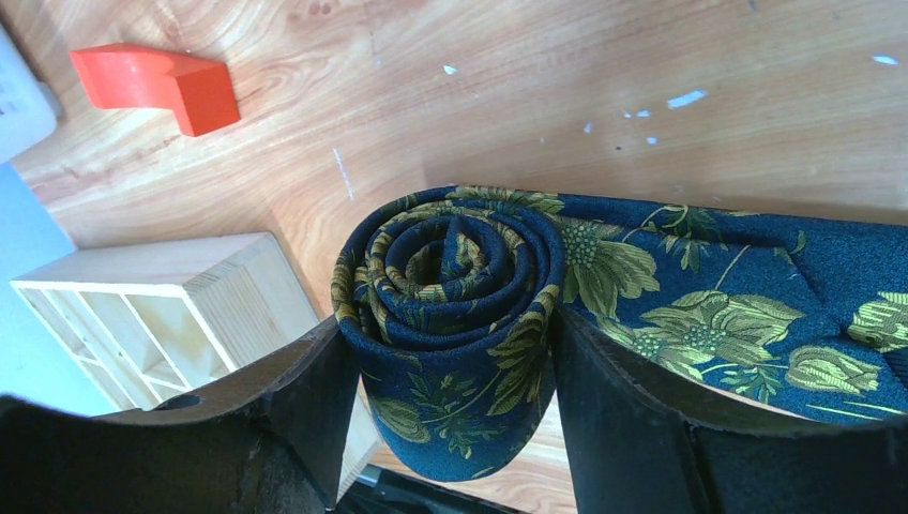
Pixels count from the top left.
<question>If the gripper closed right now aiming at the red block at (134,75), on which side of the red block at (134,75), from the camera's view, would the gripper close, left or right?</question>
<answer>Right</answer>
<question>If a crop mistakenly cut the red block at (134,75) out of the photo, which half was removed, left or right?</question>
<answer>Left</answer>
